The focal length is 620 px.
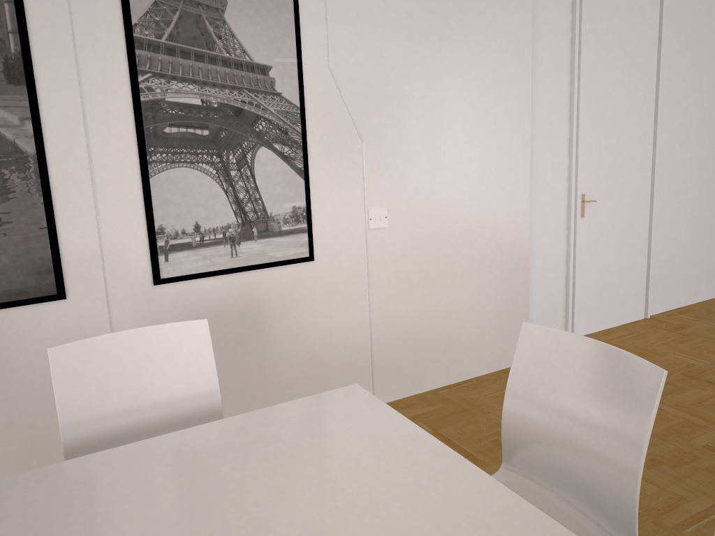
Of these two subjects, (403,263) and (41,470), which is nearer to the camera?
(41,470)

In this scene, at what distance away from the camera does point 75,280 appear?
2.60 meters

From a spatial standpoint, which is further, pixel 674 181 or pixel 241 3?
pixel 674 181

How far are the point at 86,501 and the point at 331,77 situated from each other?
2.21 meters

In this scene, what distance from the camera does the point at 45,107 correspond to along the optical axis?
245 cm

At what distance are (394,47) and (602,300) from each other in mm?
2465

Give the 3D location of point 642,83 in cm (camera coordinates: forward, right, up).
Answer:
(430, 198, 119)

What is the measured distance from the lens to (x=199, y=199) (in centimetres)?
278

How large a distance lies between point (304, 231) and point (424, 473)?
5.82 ft

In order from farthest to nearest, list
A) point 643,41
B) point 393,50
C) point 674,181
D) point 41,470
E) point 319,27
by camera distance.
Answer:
point 674,181
point 643,41
point 393,50
point 319,27
point 41,470

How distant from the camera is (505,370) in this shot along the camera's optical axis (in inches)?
152

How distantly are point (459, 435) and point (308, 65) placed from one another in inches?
76.8

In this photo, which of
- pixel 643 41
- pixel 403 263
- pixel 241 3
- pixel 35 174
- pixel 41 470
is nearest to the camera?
pixel 41 470

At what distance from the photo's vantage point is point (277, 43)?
2.84 meters

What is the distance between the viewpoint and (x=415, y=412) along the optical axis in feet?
11.0

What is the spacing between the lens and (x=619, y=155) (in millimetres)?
4306

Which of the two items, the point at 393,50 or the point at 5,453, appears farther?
the point at 393,50

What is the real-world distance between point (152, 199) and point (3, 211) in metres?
0.57

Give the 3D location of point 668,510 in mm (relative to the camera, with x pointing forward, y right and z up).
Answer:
(2424, 1218, -1001)

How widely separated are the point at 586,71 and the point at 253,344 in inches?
109

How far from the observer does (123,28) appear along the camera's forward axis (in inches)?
100

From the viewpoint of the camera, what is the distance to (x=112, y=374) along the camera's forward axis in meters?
1.89

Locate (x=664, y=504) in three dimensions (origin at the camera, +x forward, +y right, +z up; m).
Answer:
(2.46, 1.22, -0.99)
